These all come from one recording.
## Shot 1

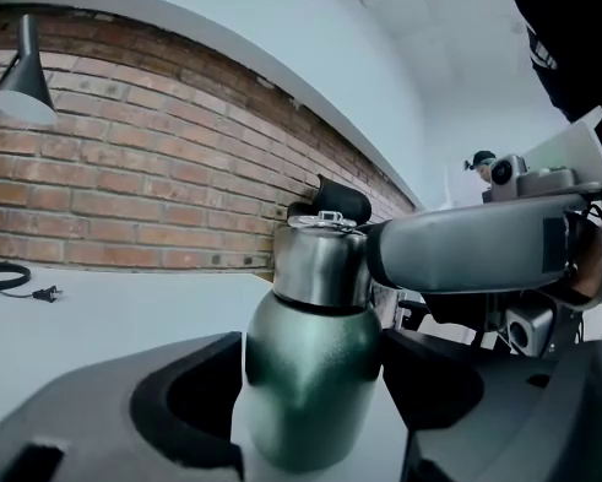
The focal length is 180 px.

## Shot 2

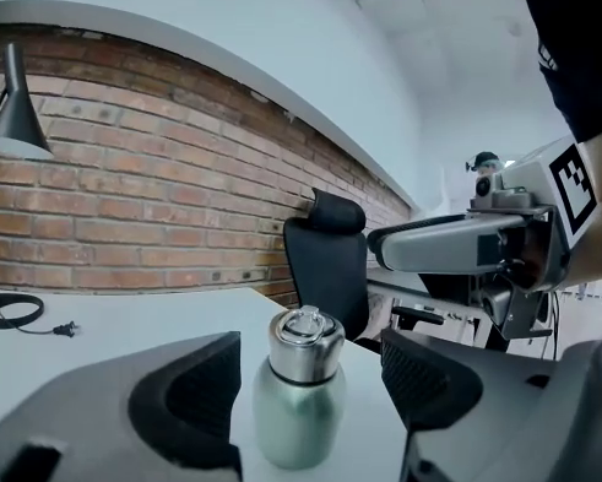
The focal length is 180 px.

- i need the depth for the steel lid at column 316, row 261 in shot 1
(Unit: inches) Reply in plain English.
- Roughly 3 inches from the viewpoint.
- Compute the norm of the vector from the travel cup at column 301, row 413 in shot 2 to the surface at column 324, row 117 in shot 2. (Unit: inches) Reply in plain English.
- Straight line: 32 inches.
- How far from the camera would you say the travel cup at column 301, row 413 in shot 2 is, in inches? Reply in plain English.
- 3 inches from the camera.
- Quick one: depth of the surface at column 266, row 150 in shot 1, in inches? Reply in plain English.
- Somewhere near 24 inches.
